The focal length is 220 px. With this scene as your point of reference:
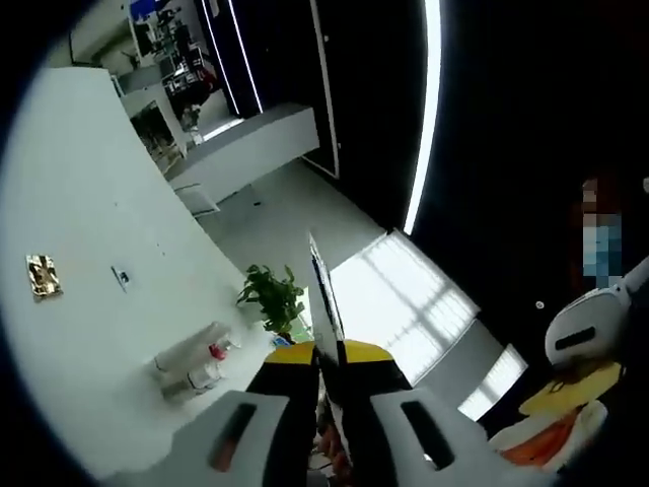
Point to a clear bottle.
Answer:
[193,381]

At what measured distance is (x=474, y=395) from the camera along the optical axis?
5.217 feet

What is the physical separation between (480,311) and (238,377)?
2.829 m

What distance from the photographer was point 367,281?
8.870 ft

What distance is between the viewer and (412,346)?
215.9 centimetres

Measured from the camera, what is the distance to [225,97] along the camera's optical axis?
177.07 inches

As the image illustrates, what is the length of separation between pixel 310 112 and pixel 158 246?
117.44 inches

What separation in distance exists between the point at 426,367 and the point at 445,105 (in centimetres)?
281.7

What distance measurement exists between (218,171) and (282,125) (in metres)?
1.104

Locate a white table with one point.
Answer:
[81, 202]

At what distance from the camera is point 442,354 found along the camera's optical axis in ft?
6.649

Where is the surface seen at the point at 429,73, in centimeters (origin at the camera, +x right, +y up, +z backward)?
(74.6, 125.0, -108.0)

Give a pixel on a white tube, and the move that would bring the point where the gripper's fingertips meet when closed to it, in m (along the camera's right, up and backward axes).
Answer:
(188, 348), offset (-0.204, -0.105, -0.111)

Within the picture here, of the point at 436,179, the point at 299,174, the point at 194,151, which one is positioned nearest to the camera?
the point at 436,179

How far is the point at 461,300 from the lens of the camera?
2.351 metres

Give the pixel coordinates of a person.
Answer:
(602, 247)

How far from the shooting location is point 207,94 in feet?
9.247

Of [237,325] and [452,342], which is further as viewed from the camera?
[452,342]

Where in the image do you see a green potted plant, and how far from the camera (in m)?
(272, 296), 0.981 m

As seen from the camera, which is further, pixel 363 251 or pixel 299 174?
pixel 299 174

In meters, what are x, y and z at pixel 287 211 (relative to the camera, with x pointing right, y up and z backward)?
(-0.670, 0.502, -3.412)

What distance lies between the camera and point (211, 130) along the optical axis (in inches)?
191.94
